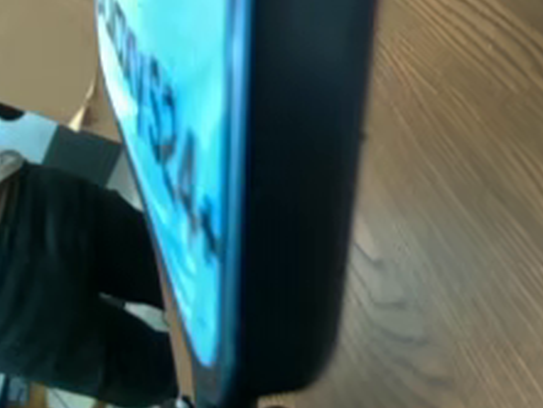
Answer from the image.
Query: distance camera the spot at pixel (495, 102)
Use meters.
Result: 0.438 m.
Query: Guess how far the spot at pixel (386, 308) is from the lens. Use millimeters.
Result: 478 mm.
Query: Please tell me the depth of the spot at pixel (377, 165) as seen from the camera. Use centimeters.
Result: 53.1 cm.
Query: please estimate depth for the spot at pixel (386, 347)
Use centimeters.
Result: 46.8 cm.
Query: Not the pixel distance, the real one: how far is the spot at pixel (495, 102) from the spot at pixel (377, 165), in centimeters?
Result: 11.1 cm.
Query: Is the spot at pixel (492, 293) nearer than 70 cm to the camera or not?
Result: Yes.
